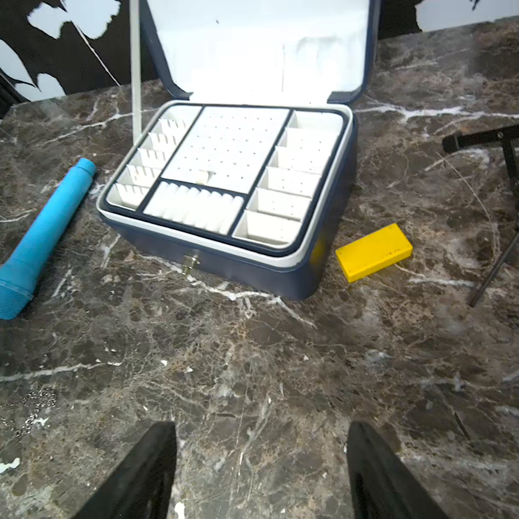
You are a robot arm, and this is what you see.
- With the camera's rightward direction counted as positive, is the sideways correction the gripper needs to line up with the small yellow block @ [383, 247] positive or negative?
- Positive
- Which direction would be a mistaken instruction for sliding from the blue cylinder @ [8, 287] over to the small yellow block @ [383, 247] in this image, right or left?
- Left
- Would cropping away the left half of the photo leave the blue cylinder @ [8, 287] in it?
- No
